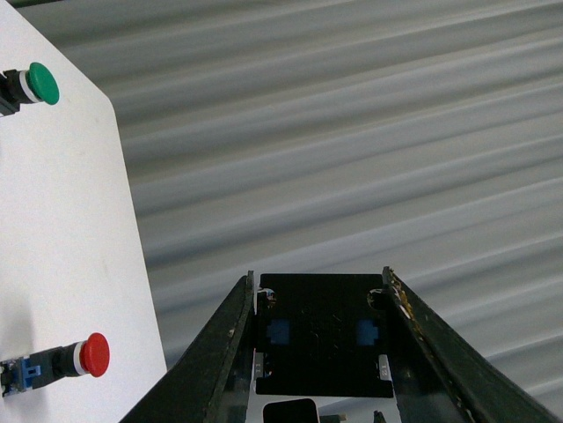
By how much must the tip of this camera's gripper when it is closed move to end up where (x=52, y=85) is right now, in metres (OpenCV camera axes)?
(-0.223, -0.141, 0.221)

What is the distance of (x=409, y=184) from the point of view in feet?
3.126

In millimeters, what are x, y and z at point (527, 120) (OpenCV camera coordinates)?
(716, -280, 1011)

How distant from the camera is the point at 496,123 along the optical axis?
0.999m

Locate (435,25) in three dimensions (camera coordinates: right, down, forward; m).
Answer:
(0.450, -0.556, 1.012)

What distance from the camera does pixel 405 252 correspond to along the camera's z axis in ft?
3.071

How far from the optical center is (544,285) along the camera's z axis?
97.2cm

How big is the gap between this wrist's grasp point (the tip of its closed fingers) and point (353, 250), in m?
0.842

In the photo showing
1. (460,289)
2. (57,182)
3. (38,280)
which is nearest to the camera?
(38,280)

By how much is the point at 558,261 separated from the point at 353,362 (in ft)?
3.883

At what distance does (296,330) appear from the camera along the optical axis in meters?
0.088

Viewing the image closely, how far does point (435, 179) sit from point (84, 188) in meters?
0.846

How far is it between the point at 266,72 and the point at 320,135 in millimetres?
223

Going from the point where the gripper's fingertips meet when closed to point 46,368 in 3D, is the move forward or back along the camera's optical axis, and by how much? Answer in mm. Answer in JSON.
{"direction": "forward", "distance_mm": 181}

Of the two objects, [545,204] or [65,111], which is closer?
[65,111]

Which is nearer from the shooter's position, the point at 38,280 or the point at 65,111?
the point at 38,280

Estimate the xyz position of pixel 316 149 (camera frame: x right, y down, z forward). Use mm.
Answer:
(93, -178, 934)

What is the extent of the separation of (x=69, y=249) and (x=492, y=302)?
1.007 meters

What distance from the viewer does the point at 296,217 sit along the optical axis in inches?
35.98

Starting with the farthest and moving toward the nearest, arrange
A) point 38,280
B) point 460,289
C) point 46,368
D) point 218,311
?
point 460,289, point 38,280, point 46,368, point 218,311

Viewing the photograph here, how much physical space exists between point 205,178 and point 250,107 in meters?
0.224

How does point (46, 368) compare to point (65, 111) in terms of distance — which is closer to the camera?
point (46, 368)

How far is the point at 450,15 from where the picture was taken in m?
1.022

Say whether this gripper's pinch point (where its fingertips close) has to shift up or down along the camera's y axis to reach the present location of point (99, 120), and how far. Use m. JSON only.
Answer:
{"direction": "up", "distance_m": 0.212}

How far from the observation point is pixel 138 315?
612 mm

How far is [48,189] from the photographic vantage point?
416mm

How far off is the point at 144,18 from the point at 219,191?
502mm
